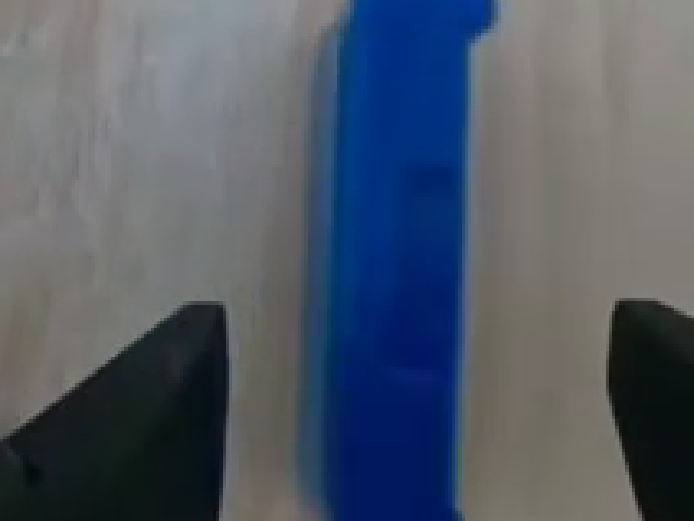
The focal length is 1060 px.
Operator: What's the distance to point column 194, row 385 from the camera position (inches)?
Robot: 3.5 in
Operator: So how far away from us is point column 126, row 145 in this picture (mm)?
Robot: 147 mm
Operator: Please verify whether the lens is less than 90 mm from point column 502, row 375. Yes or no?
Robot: no
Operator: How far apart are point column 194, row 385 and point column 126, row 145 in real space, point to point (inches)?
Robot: 2.6 in
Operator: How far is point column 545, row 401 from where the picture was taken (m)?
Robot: 0.157 m
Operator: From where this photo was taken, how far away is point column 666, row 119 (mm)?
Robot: 158 mm
